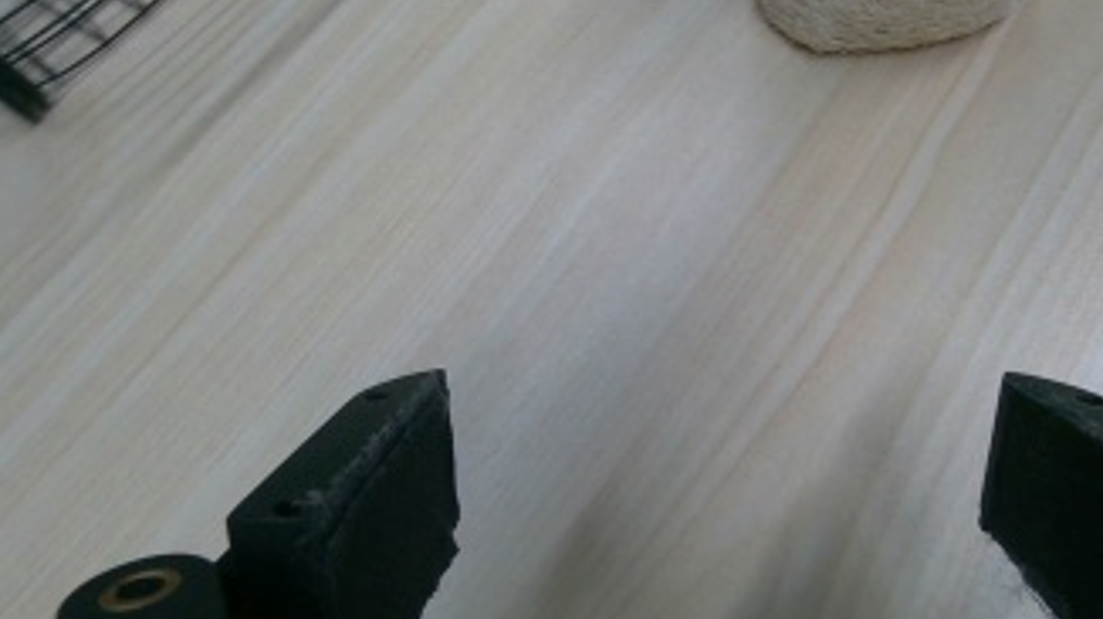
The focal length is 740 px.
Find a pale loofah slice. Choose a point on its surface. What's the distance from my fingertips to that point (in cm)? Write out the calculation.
Where the fingertips would meet: pixel (719, 417), depth ≈ 11.4 cm
Pale loofah slice: pixel (847, 5), depth ≈ 14.8 cm
Ahead = object depth - fingertip depth = 14.8 - 11.4 = 3.4 cm
Right of the fingertips ≈ 2.9 cm
Down from the fingertips ≈ -8.1 cm
Distance = √(ahead² + right² + down²) = √(3.4² + 2.9² + (-8.1)²) = 9.3 cm
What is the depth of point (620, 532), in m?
0.132
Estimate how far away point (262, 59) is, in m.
0.170
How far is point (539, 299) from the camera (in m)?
0.147
